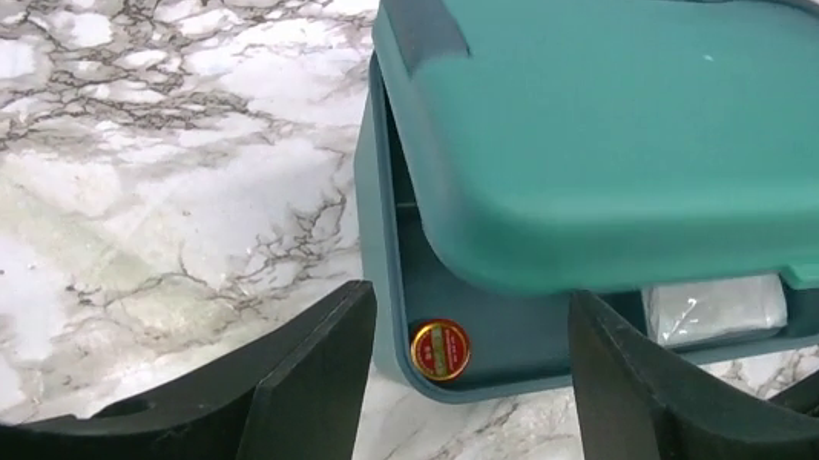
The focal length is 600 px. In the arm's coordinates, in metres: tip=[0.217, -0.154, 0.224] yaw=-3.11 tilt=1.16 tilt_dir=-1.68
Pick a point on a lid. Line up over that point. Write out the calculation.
Lid: at (608, 132)
Where the gripper would land: (409, 332)
Offset right in the image ~ 0.041 m
Offset up in the image ~ 0.050 m
Image right, in the arm's axes = (cos(yaw), sin(yaw)) = (cos(-3.11), sin(-3.11)) = (-1.000, -0.032)
Image up, in the arm's axes = (-sin(yaw), cos(yaw)) = (0.032, -1.000)
Move = offset right * image right + offset up * image up = 0.041 * (-1.000, -0.032) + 0.050 * (0.032, -1.000) = (-0.039, -0.051) m
New position = tip + move = (0.217, -0.154) + (-0.039, -0.051) = (0.178, -0.205) m
Length of the move = sqrt((-0.039)**2 + (-0.051)**2) = 0.064 m
Already lined up (within 0.02 m)? 0.064 >= 0.02, so no
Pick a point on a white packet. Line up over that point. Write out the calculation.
White packet: at (694, 312)
Where the gripper would land: (409, 332)
Offset right in the image ~ 0.131 m
Offset up in the image ~ 0.013 m
Image right, in the arm's axes = (cos(yaw), sin(yaw)) = (cos(-3.11), sin(-3.11)) = (-1.000, -0.032)
Image up, in the arm's axes = (-sin(yaw), cos(yaw)) = (0.032, -1.000)
Move = offset right * image right + offset up * image up = 0.131 * (-1.000, -0.032) + 0.013 * (0.032, -1.000) = (-0.131, -0.017) m
New position = tip + move = (0.217, -0.154) + (-0.131, -0.017) = (0.086, -0.171) m
Length of the move = sqrt((-0.131)**2 + (-0.017)**2) = 0.132 m
Already lined up (within 0.02 m)? 0.132 >= 0.02, so no
